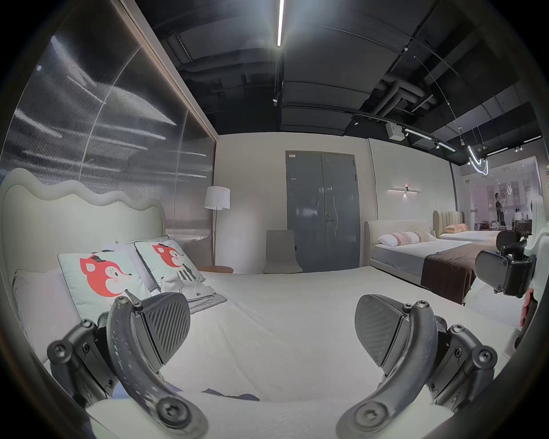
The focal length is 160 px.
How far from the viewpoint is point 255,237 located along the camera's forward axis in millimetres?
2867

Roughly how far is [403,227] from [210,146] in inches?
162.85

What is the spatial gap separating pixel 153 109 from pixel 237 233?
7.551ft

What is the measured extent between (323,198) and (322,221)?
443mm

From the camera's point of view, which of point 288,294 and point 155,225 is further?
point 155,225

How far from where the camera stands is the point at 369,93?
5.365ft

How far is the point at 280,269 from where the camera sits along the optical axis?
170.8cm

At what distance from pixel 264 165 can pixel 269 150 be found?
0.321 metres

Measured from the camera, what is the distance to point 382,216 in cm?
289.2

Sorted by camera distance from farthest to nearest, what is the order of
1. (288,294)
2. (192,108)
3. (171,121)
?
(192,108), (171,121), (288,294)

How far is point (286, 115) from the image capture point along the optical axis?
2.465 metres

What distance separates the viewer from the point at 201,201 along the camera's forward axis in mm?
2421

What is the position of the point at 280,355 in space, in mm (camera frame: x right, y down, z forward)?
(19, 431, 393)

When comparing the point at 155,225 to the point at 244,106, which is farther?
the point at 244,106

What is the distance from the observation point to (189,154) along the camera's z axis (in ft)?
6.478

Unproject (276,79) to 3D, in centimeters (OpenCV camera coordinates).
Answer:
(2.1, -178.5, 157.8)

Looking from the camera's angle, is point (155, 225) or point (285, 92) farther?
point (285, 92)

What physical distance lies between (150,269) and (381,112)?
4.623 meters

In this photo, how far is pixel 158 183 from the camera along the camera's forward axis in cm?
133.2

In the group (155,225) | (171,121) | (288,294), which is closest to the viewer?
(288,294)

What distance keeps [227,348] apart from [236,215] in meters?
2.569

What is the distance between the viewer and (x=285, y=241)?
211.9 centimetres

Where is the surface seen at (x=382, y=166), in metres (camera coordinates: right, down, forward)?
(2.357, -1.149, 2.929)
